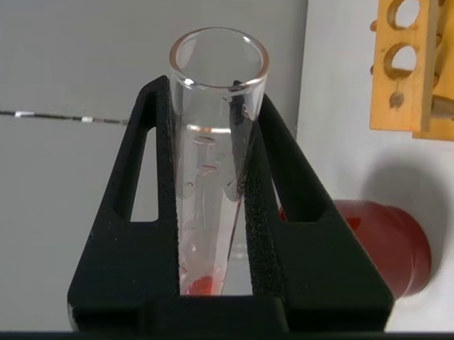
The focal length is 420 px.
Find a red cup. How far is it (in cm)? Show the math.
Location: (384, 248)
Opposite edges: (369, 201), (424, 288)
Size in pixels = √((424 − 369)² + (288 − 201)²) = 103 px
True size ≈ 7.2 cm
Distance from the camera = focal length × true size / size in pixels = 420 × 7.2 / 103 = 29.4 cm
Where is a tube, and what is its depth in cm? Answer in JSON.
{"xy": [208, 182], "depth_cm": 11.3}
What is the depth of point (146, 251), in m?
0.075
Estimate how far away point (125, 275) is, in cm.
7.0
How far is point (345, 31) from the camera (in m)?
0.413
